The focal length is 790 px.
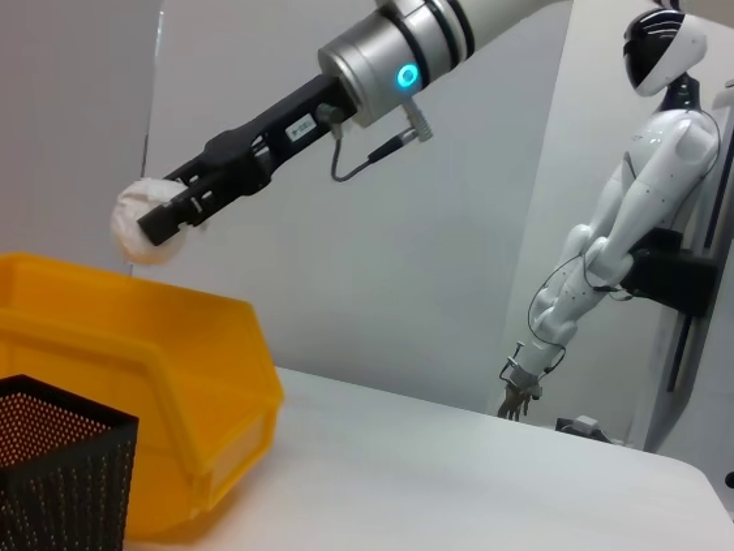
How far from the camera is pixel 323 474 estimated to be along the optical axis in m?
0.585

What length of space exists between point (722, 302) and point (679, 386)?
0.248m

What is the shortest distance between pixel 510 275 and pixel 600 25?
1.862 meters

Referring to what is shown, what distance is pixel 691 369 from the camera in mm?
2032

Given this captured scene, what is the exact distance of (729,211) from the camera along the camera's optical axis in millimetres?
1915

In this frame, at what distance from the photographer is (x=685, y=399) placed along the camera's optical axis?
2.047 m

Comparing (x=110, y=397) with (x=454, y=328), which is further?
(x=454, y=328)

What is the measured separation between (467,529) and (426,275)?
335 millimetres

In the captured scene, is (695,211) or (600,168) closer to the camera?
(695,211)

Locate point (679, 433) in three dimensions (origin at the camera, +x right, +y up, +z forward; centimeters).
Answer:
(78.1, -39.6, 201.4)

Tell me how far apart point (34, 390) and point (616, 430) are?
2.396 metres

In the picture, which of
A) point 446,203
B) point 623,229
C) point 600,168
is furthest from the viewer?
point 600,168

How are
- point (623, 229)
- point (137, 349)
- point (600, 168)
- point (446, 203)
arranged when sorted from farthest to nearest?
point (600, 168)
point (623, 229)
point (446, 203)
point (137, 349)

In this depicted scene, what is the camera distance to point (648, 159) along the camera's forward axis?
6.167 ft

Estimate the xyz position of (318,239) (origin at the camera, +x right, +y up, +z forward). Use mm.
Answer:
(-51, 39, 837)

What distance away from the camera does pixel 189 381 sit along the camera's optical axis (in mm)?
555

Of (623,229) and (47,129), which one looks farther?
(623,229)

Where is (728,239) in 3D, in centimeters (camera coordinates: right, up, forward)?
(85.7, 8.6, 192.5)

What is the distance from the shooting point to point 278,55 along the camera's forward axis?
2.664 feet

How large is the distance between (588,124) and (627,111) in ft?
0.385

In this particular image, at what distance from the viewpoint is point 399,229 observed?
0.823 meters

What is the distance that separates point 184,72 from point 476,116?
0.997 feet

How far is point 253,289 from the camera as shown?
855 millimetres
